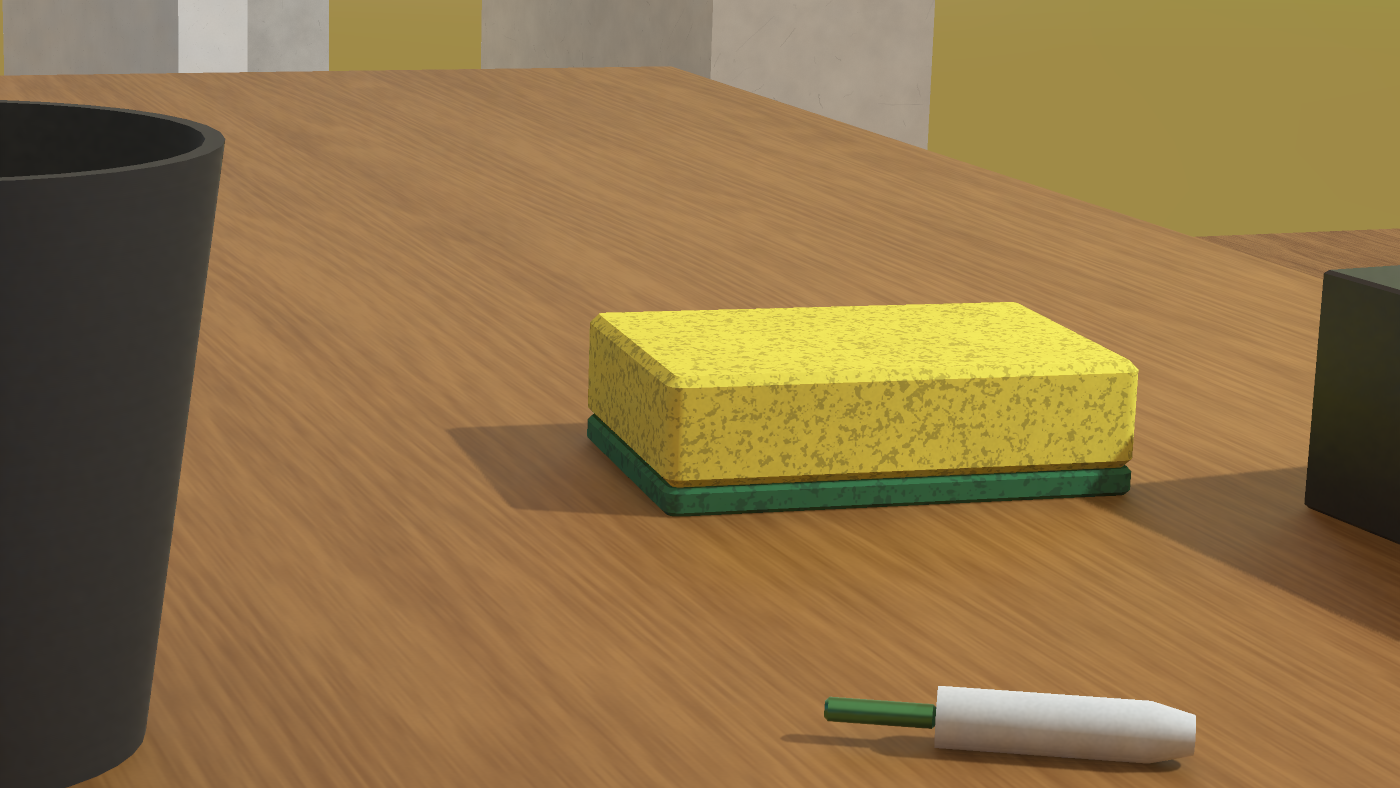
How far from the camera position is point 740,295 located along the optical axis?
81.7 centimetres

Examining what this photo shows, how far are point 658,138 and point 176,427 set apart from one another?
70.5cm

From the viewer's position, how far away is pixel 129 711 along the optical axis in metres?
0.436

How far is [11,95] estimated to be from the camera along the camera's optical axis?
1185 millimetres

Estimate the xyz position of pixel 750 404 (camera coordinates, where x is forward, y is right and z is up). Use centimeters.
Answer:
(58.3, 1.0, -0.2)

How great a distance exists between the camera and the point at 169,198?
409 millimetres

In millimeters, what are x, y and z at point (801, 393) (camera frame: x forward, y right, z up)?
(586, 21, 0)

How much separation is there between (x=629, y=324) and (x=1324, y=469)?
0.504 feet

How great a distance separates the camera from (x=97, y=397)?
1.339ft

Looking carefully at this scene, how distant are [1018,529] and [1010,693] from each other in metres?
0.134

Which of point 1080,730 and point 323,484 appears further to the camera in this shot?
point 323,484

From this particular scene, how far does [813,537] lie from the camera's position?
0.574 meters

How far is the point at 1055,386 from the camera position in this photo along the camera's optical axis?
0.602m

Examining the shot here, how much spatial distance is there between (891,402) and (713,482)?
0.041 m

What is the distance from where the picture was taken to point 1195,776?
448mm

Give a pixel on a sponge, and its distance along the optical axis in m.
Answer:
[857, 407], 0.590 m

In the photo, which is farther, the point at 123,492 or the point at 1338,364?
the point at 1338,364
